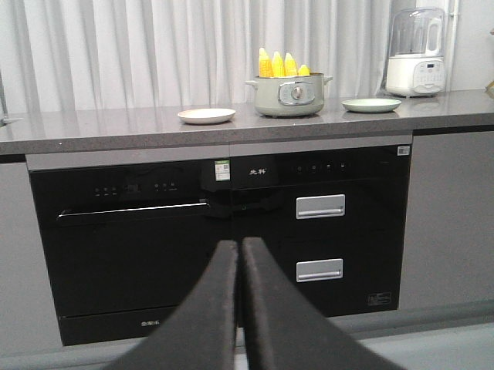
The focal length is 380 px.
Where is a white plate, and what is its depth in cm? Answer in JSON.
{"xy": [376, 104], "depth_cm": 137.1}
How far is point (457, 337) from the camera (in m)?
1.404
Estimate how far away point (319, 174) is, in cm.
122.2
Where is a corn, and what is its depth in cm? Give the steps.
Location: (265, 62)
Endpoints: (265, 51), (265, 76)
Span in the image = 76 − 51 = 25 px
Physical span ≈ 8.5 cm
Depth = focal length × physical span ÷ span in the image = 380 × 8.5 ÷ 25 = 129.2 cm
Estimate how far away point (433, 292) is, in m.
1.405
